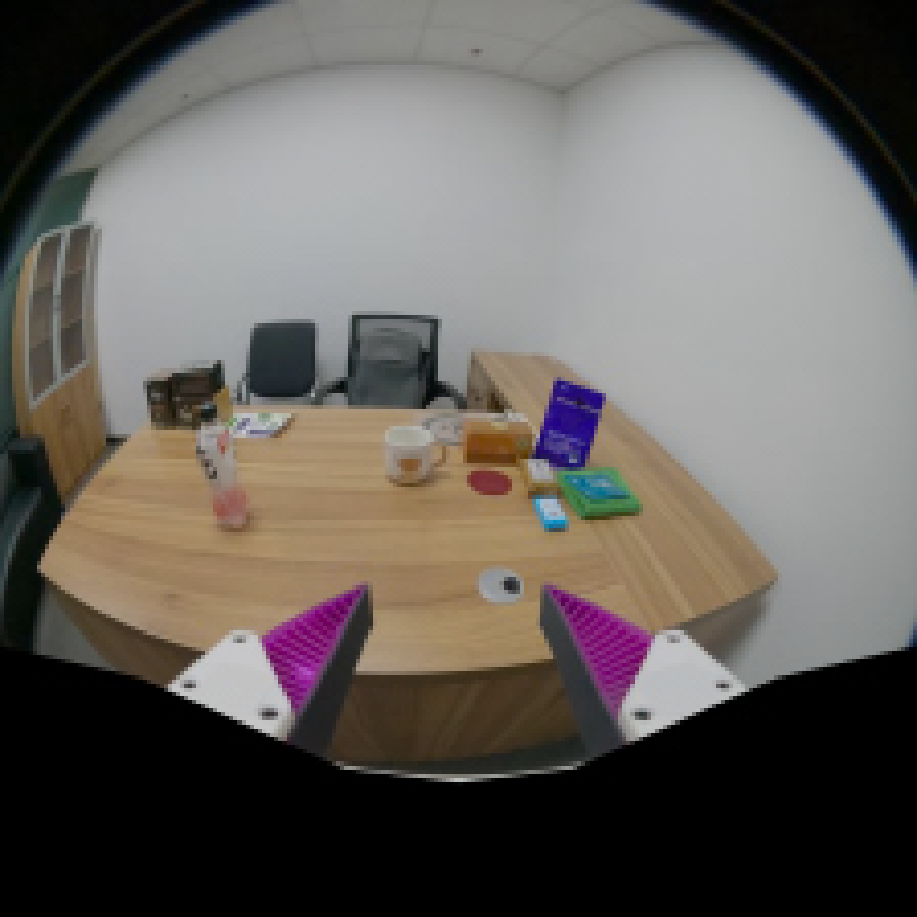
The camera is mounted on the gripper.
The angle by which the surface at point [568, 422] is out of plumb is 10 degrees.
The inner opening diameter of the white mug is 80 mm.
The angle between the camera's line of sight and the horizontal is 30 degrees.
